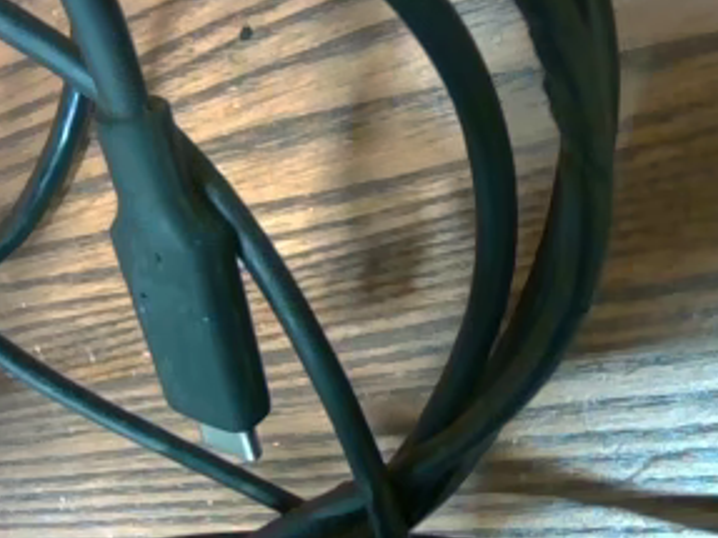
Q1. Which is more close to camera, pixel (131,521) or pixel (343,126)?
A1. That's pixel (343,126).

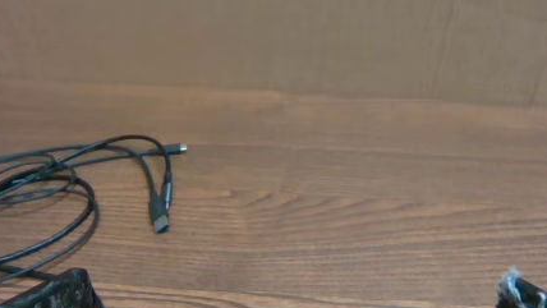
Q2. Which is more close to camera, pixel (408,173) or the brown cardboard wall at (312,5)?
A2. That's pixel (408,173).

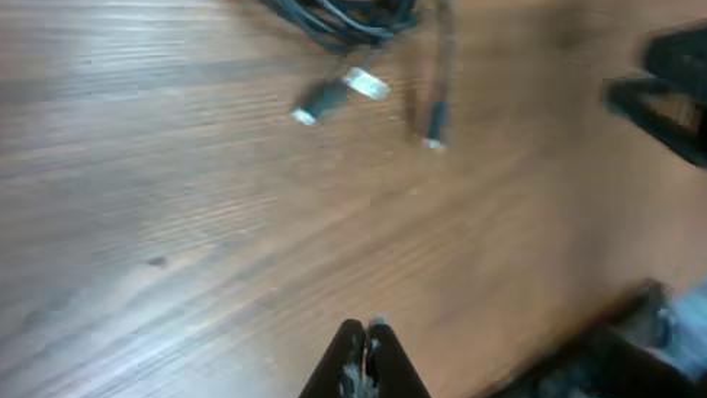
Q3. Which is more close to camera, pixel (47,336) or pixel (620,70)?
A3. That's pixel (47,336).

